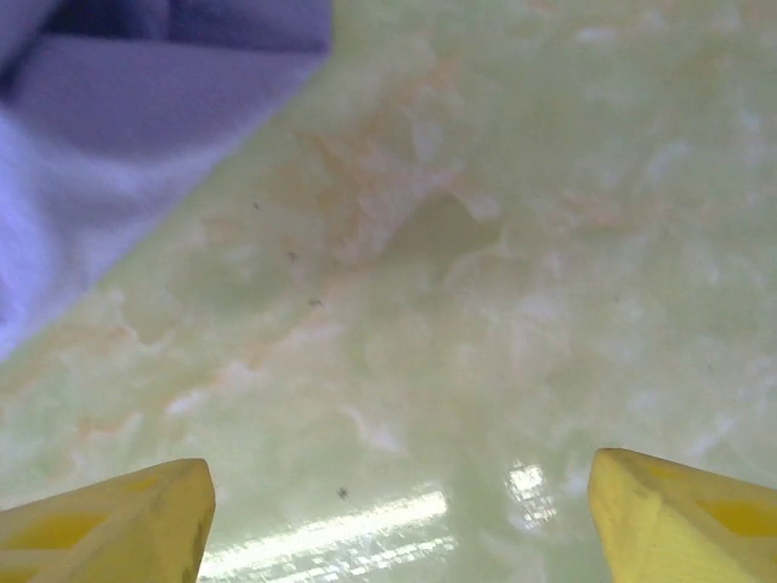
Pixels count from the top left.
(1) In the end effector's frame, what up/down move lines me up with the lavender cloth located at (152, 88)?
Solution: up by 6.9 centimeters
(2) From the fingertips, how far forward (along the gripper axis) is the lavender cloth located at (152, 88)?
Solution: about 6.8 centimeters
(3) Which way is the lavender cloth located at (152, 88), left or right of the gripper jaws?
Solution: left
